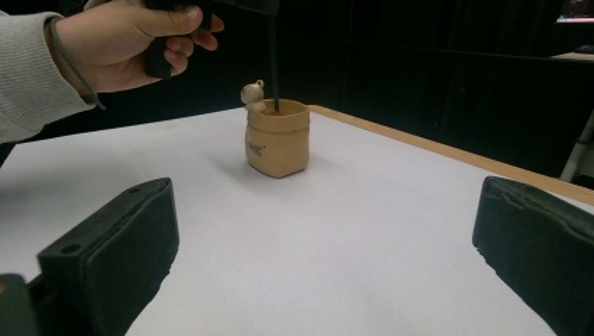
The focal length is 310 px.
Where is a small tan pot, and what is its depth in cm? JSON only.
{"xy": [278, 130], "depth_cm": 34.0}
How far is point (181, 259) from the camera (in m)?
0.238
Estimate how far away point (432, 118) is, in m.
1.553
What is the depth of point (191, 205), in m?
0.308
